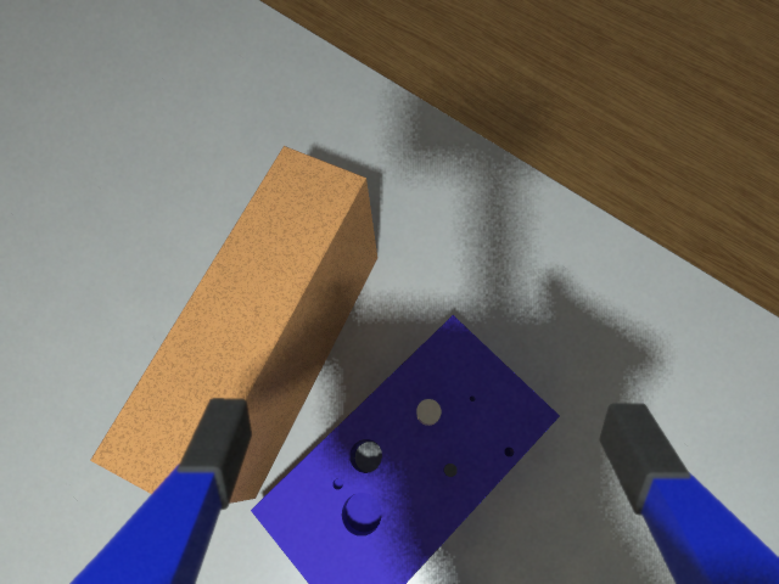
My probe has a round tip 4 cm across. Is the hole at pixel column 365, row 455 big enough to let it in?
no
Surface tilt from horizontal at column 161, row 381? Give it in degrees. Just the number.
0
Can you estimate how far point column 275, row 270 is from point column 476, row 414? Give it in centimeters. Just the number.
17
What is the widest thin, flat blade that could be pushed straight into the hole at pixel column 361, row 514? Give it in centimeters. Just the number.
3
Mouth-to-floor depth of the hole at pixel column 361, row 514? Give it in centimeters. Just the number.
2
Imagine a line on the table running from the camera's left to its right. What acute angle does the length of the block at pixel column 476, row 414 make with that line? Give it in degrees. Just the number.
44
